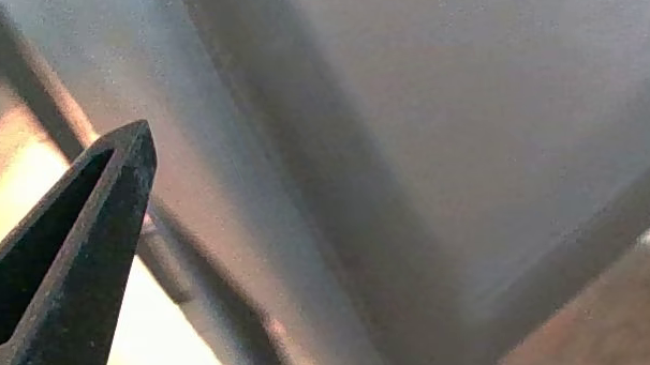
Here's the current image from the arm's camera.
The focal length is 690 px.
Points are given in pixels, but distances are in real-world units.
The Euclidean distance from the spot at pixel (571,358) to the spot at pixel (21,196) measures 45.8 inches.
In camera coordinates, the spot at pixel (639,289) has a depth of 33.5 inches.
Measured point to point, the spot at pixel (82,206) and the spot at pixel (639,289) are 34.7 inches apart.
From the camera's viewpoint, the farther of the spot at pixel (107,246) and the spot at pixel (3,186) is the spot at pixel (3,186).
